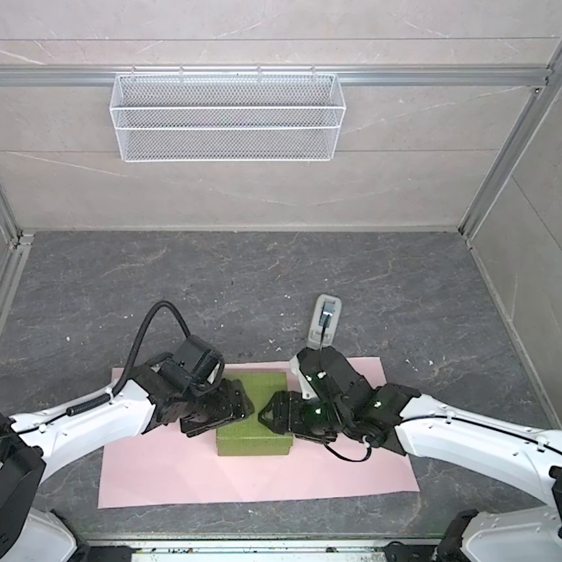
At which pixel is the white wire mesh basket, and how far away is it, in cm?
(169, 123), 95.5 cm
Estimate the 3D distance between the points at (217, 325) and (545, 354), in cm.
68.9
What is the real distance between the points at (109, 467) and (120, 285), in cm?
41.3
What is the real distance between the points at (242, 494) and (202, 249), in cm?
57.9
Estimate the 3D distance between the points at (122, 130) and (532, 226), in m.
0.890
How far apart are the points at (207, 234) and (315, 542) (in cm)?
72.5
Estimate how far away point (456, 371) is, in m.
0.983
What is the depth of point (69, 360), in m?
0.998
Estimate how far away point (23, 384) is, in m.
0.967
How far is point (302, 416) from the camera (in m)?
0.750
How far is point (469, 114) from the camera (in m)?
1.018
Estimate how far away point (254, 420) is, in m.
0.827
